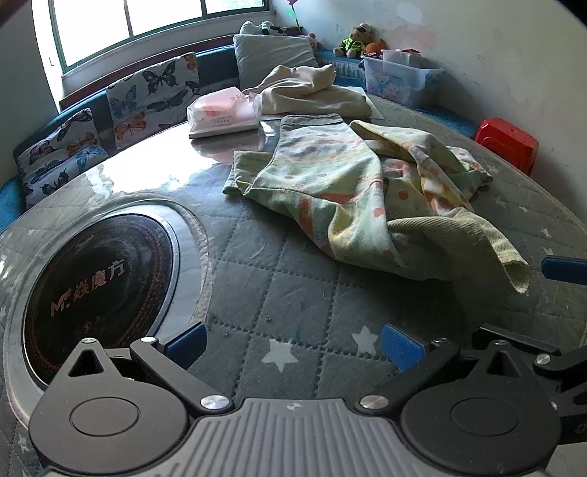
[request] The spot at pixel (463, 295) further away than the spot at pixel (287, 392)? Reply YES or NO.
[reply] YES
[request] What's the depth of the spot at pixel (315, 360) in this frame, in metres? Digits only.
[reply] 0.172
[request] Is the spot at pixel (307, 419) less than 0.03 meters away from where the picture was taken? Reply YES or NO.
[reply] NO
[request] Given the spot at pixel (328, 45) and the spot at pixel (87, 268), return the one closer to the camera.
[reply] spot at pixel (87, 268)
